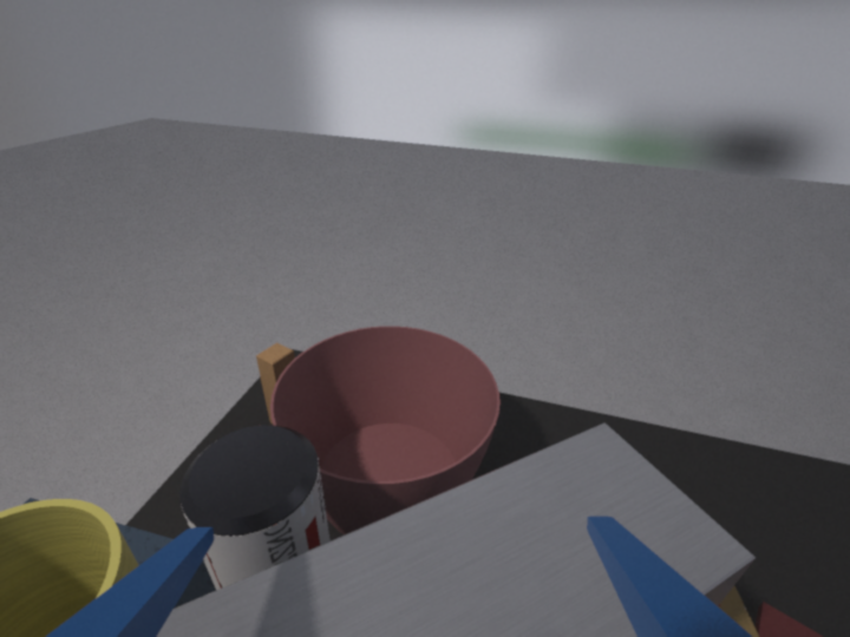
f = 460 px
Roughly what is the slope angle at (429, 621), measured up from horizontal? 0°
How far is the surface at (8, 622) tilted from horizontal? 85°
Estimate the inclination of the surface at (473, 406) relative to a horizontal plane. 78°
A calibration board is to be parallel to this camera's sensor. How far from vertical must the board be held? 33°
